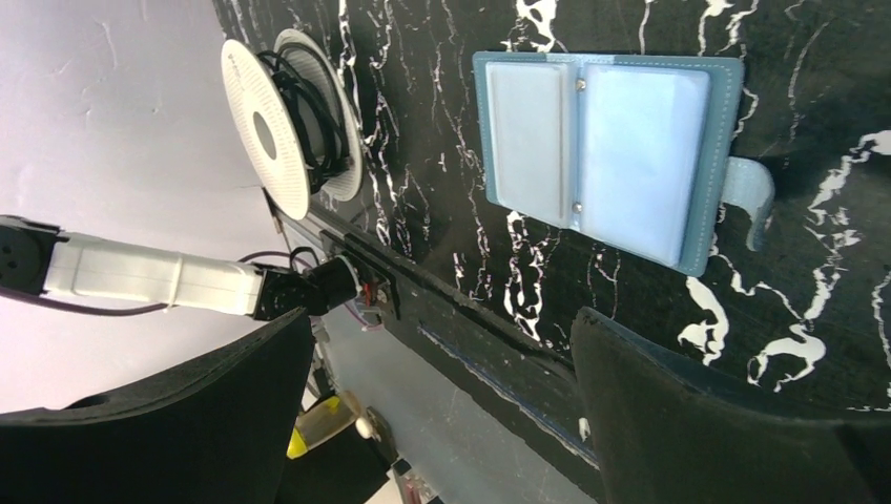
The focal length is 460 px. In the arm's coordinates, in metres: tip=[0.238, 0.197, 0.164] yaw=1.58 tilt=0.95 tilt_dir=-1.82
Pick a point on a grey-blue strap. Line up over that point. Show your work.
Grey-blue strap: at (747, 193)
Spot straight below the gripper: (674, 188)
Offset right in the picture ≈ 0.028 m
Offset up in the picture ≈ 0.008 m
Picture right, in the arm's axes = (cos(yaw), sin(yaw)) = (cos(1.58), sin(1.58)) = (-0.009, 1.000)
Picture up, in the arm's axes = (-sin(yaw), cos(yaw)) = (-1.000, -0.009)
Move = offset right · picture right + offset up · picture up = 0.028 · (-0.009, 1.000) + 0.008 · (-1.000, -0.009) = (-0.008, 0.028) m
New position = tip + move = (0.238, 0.197) + (-0.008, 0.028) = (0.230, 0.225) m
Distance to move = √((-0.008)² + 0.028²) = 0.029 m
Lined up already (within 0.02 m)? 0.029 ≥ 0.02, so no
